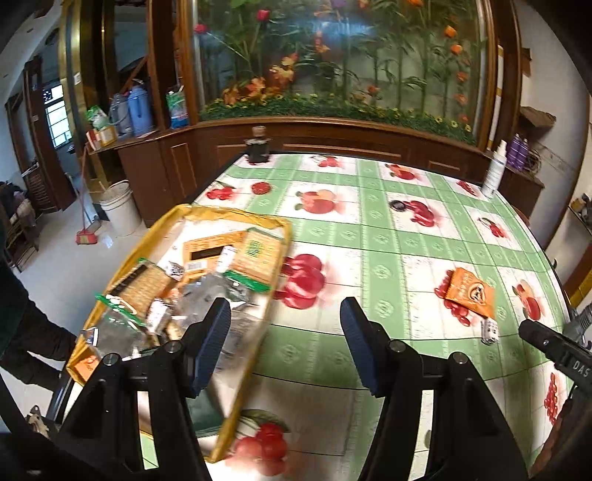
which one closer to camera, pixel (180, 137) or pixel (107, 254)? Pixel (180, 137).
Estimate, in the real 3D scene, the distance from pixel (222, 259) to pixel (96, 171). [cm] 208.7 centimeters.
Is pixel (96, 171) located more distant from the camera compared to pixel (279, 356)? Yes.
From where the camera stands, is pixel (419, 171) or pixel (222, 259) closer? Pixel (222, 259).
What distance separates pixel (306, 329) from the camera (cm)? 22.9 centimeters.
